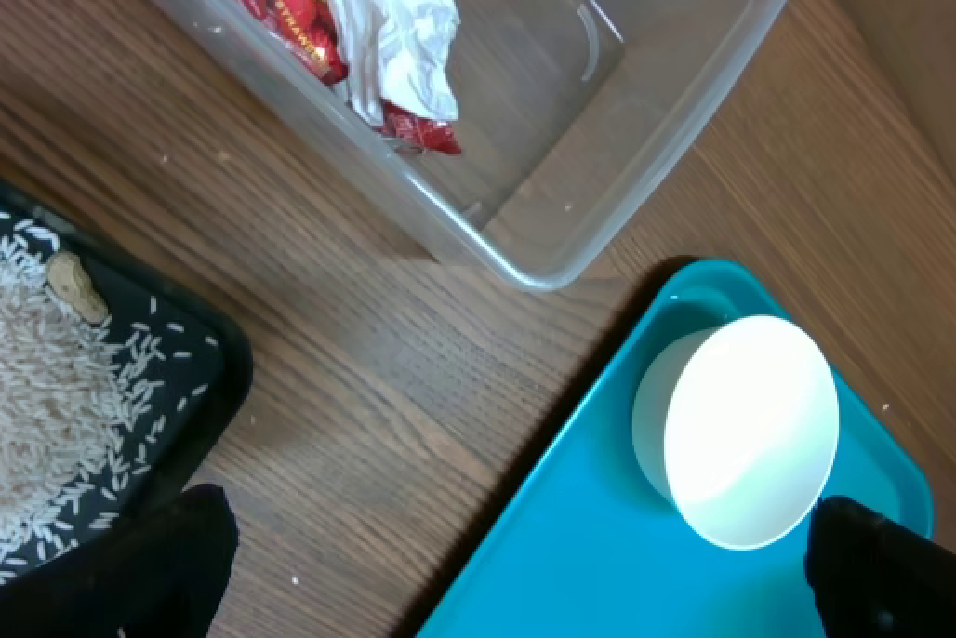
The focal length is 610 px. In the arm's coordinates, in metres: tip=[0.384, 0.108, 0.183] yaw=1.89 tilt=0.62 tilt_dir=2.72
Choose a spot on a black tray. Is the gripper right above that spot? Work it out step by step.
Black tray: at (125, 278)
Going straight down, the gripper lands at: (331, 376)
Gap right in the picture ~ -0.077 m
Gap up in the picture ~ 0.040 m
Picture right, in the arm's axes = (cos(yaw), sin(yaw)) = (cos(1.89), sin(1.89)) = (-0.314, 0.949)
Picture up, in the arm's axes = (-sin(yaw), cos(yaw)) = (-0.949, -0.314)
Move = gap right * picture right + gap up * picture up = -0.077 * (-0.314, 0.949) + 0.040 * (-0.949, -0.314) = (-0.014, -0.086) m
New position = tip + move = (0.384, 0.108) + (-0.014, -0.086) = (0.370, 0.022) m
Distance to move = sqrt((-0.014)**2 + (-0.086)**2) = 0.087 m
Lined up (within 0.02 m)? 0.087 >= 0.02, so no
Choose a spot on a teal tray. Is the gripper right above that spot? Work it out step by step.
Teal tray: at (592, 564)
Going straight down, the gripper lands at: (331, 376)
Gap right in the picture ~ 0.136 m
Gap up in the picture ~ -0.108 m
Picture right, in the arm's axes = (cos(yaw), sin(yaw)) = (cos(1.89), sin(1.89)) = (-0.314, 0.949)
Picture up, in the arm's axes = (-sin(yaw), cos(yaw)) = (-0.949, -0.314)
Move = gap right * picture right + gap up * picture up = 0.136 * (-0.314, 0.949) + (-0.108) * (-0.949, -0.314) = (0.060, 0.163) m
New position = tip + move = (0.384, 0.108) + (0.060, 0.163) = (0.444, 0.271) m
Distance to move = sqrt(0.060**2 + 0.163**2) = 0.174 m
Lined up (within 0.02 m)? 0.174 >= 0.02, so no
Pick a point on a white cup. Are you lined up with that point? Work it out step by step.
White cup: at (737, 402)
Going straight down, the gripper lands at: (331, 376)
Gap right in the picture ~ 0.219 m
Gap up in the picture ~ -0.023 m
Picture right, in the arm's axes = (cos(yaw), sin(yaw)) = (cos(1.89), sin(1.89)) = (-0.314, 0.949)
Picture up, in the arm's axes = (-sin(yaw), cos(yaw)) = (-0.949, -0.314)
Move = gap right * picture right + gap up * picture up = 0.219 * (-0.314, 0.949) + (-0.023) * (-0.949, -0.314) = (-0.047, 0.215) m
New position = tip + move = (0.384, 0.108) + (-0.047, 0.215) = (0.337, 0.323) m
Distance to move = sqrt((-0.047)**2 + 0.215**2) = 0.220 m
Lined up (within 0.02 m)? 0.220 >= 0.02, so no
